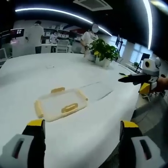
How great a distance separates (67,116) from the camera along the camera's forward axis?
22.0 cm

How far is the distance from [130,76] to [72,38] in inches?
187.89

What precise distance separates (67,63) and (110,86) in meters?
0.425

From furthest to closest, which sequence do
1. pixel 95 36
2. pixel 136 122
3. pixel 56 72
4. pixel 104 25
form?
pixel 104 25
pixel 95 36
pixel 56 72
pixel 136 122

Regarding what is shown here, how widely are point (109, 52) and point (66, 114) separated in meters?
0.770

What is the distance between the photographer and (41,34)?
1.677 metres

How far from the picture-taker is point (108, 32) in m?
4.556

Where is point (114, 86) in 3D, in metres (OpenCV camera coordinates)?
(0.219, 0.017, 0.491)

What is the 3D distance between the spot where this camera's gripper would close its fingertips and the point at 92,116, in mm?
137

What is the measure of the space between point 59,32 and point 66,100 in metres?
5.749

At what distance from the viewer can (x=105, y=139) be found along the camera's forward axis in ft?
0.558

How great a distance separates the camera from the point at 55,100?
26.5 cm

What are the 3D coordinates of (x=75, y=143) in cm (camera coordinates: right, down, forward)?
(-2.1, 15.8, 14.7)

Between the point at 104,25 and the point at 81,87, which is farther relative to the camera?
the point at 104,25

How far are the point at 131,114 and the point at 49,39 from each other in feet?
18.630

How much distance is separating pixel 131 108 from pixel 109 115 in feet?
0.570

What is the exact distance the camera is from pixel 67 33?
462.9cm

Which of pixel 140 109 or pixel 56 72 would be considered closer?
pixel 140 109

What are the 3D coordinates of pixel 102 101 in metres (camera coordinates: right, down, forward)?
(0.086, 0.079, 0.327)

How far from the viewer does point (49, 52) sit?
2.498 metres

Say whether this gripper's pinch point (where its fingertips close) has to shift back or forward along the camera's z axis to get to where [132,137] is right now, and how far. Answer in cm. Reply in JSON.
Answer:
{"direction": "back", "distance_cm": 6.8}

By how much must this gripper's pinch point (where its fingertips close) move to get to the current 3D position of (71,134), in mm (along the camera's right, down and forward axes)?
(-31, 85, 48)

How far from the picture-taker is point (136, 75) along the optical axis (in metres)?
0.243

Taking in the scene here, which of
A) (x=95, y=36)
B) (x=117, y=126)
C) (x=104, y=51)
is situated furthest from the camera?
(x=95, y=36)

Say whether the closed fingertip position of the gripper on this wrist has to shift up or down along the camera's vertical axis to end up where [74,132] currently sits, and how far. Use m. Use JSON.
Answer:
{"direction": "down", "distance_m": 0.084}

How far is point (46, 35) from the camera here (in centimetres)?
380.6

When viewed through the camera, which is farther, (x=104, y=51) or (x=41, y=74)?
(x=104, y=51)
